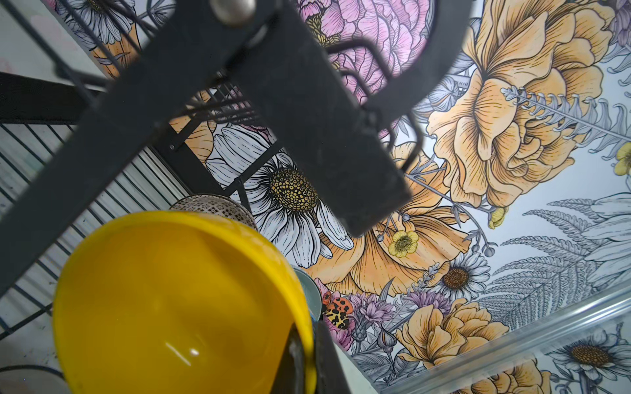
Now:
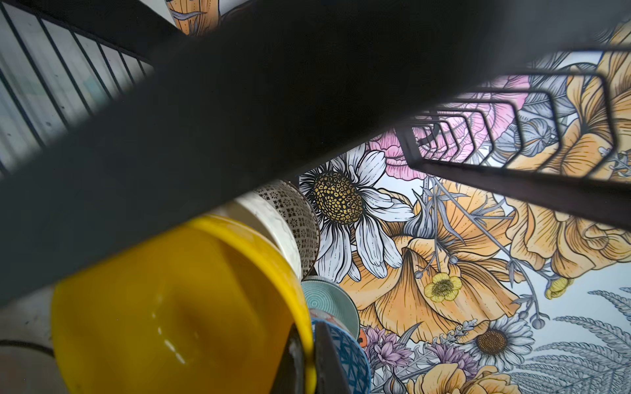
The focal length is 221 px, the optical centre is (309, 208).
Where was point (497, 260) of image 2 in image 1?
[442, 207]
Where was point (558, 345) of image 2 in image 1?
[510, 265]
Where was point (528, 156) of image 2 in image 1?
[445, 111]
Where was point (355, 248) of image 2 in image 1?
[320, 230]
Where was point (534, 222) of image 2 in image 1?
[464, 167]
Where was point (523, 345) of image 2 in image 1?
[482, 273]
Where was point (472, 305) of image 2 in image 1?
[432, 252]
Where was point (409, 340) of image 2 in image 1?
[387, 296]
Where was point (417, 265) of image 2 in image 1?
[377, 230]
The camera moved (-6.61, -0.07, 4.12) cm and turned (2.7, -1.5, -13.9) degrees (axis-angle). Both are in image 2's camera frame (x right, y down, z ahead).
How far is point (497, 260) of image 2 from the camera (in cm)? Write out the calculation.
Same point in image 1: (442, 207)
Lens distortion: small
With the camera's turn undone = (442, 207) rotated by (-2.7, 1.5, 13.9) degrees = (446, 251)
Parallax in x = 446 − 497 = -51 px
Pixels from centre = 446 − 309 = 137 px
Depth = (focal length × move right − pixels from centre × move ahead) ÷ parallax = (221 × (-6.61) − 137 × 4.12) ÷ (-51) = (-1460.81 − 564.44) ÷ (-51) = -2025.25 ÷ (-51) = 39.7 cm
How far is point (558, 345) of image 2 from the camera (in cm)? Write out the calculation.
Same point in image 1: (510, 265)
Lens distortion: small, but non-square pixels can throw off triangulation
Depth ≈ 40.8 cm
